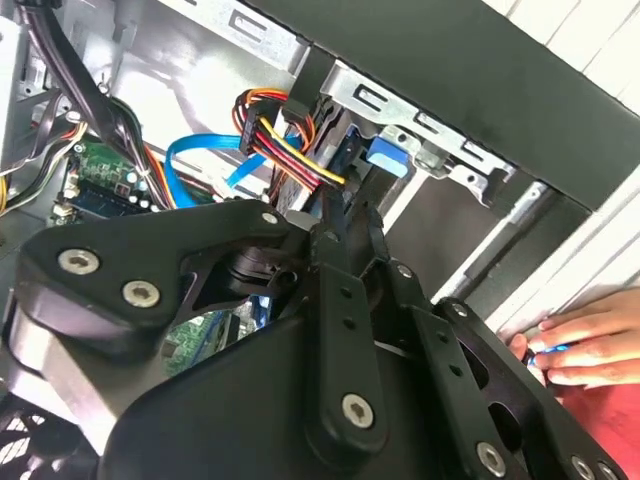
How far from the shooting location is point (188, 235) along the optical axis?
91mm

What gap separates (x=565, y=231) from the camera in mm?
165

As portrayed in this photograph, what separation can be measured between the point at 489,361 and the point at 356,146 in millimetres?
100

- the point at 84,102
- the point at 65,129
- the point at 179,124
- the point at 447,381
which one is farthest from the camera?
the point at 179,124

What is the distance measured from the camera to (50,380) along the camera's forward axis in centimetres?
7.3

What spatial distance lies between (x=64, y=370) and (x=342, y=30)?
0.118m

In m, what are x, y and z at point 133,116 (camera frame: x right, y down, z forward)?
(-0.115, -0.075, 0.245)

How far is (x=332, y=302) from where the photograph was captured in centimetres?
8.8

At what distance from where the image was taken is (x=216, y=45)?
0.936 ft

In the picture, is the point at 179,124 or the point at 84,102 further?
the point at 179,124

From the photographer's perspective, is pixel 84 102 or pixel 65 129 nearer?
pixel 84 102

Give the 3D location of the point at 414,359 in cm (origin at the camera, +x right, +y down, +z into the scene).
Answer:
(2.3, 2.9, 9.3)

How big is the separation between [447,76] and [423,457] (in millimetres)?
116

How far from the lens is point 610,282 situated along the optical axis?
1.338ft

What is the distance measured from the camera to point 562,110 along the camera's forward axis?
14.0 cm

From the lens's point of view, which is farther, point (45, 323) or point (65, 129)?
point (65, 129)

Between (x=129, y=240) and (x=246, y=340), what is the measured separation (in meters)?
0.031

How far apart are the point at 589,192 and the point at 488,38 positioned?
0.249ft

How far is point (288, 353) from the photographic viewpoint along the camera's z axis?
7.9 cm

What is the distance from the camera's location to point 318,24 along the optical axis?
12.5 cm

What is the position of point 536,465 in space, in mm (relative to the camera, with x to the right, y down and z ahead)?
(47, 49, 84)

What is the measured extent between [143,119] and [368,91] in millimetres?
234

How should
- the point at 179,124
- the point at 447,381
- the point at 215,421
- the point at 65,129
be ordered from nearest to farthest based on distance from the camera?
the point at 215,421 → the point at 447,381 → the point at 65,129 → the point at 179,124
